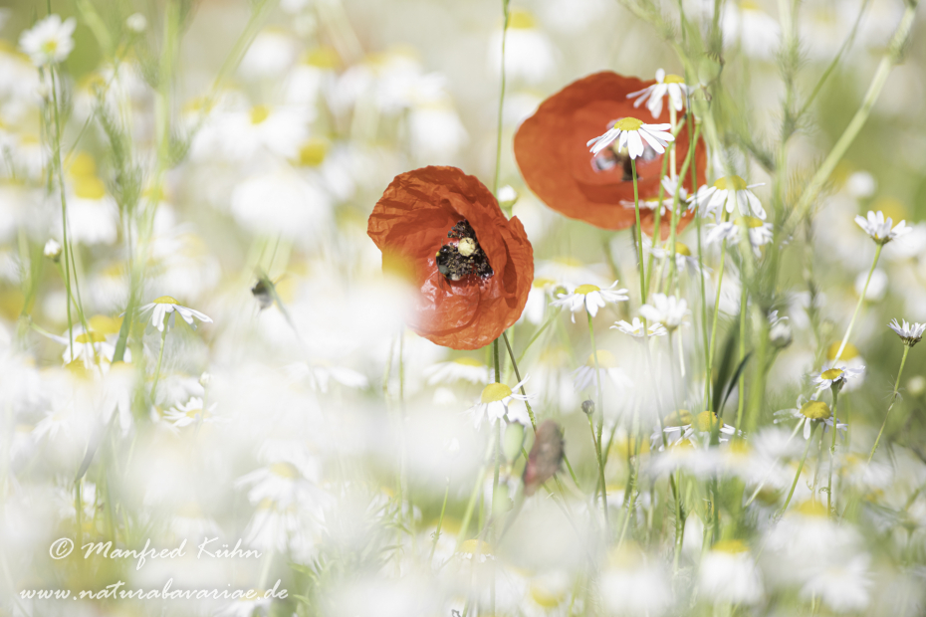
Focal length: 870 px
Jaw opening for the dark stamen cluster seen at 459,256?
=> approximately 1.7 cm
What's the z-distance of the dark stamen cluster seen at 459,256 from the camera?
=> approximately 27.6 cm
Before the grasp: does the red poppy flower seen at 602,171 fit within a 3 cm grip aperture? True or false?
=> false
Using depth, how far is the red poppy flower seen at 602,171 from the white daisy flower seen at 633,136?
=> approximately 5.6 cm
